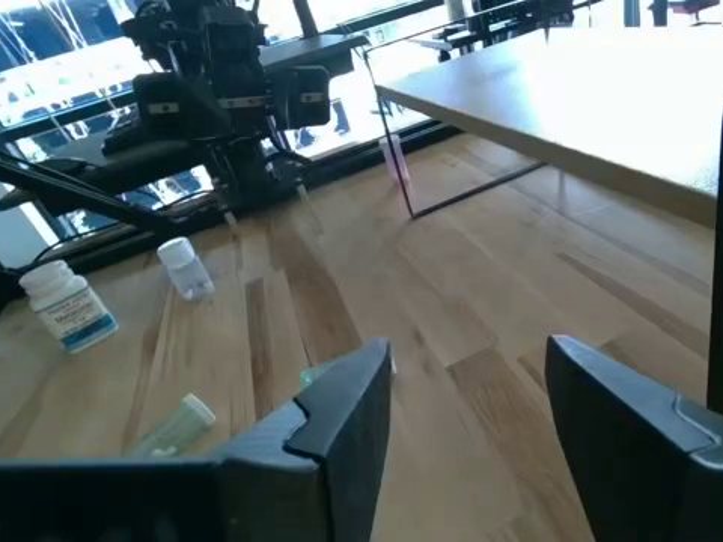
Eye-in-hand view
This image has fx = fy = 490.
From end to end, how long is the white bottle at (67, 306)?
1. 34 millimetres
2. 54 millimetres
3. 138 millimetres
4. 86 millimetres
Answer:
4
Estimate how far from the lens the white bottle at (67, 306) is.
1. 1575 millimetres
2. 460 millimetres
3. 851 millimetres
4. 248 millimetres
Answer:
2
